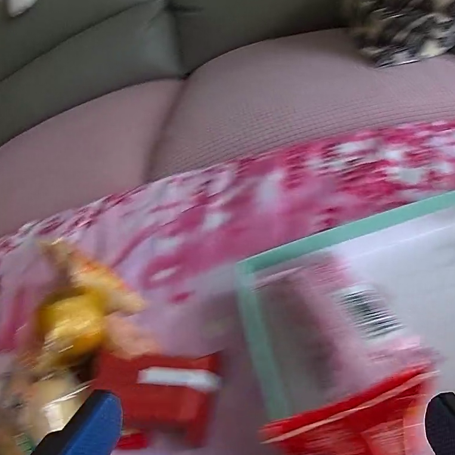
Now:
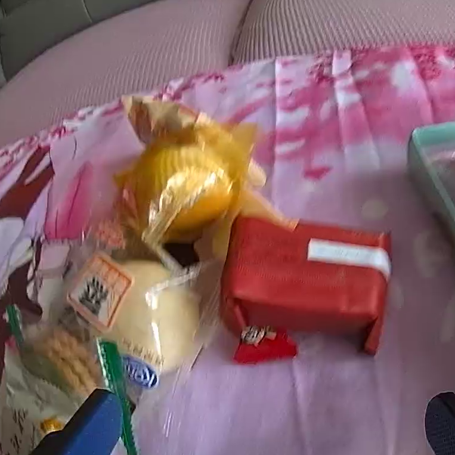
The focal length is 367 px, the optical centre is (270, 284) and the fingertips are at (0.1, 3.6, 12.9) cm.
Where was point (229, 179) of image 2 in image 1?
[95, 324]
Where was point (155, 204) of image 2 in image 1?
[46, 346]
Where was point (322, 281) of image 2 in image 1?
[152, 398]
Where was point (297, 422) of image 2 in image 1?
out of view
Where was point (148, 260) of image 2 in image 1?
[52, 380]
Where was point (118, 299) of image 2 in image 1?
[32, 407]
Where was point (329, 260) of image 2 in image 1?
[157, 382]
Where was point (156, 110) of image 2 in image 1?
[59, 254]
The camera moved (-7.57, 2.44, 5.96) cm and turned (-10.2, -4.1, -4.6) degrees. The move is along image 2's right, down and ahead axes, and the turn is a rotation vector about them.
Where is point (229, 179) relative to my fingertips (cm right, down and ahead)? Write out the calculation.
Match in image 1: (95, 324)
Lens distortion: too large to triangulate
Depth ≈ 15.9 cm
Right of the camera ≈ -1.9 cm
Down from the camera ≈ -4.7 cm
From the fingertips = (right, down, depth) - fingertips = (-1.9, -4.7, 15.9) - (0.1, 3.6, 12.9) = (-2.0, -8.3, 3.0) cm
Between the fingers? no
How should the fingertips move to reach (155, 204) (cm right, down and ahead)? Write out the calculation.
Match in image 1: (46, 346)
Lens distortion: too large to triangulate
Depth ≈ 14.1 cm
Right of the camera ≈ -4.6 cm
Down from the camera ≈ -3.2 cm
From the fingertips = (right, down, depth) - fingertips = (-4.6, -3.2, 14.1) - (0.1, 3.6, 12.9) = (-4.7, -6.8, 1.2) cm
Between the fingers? no
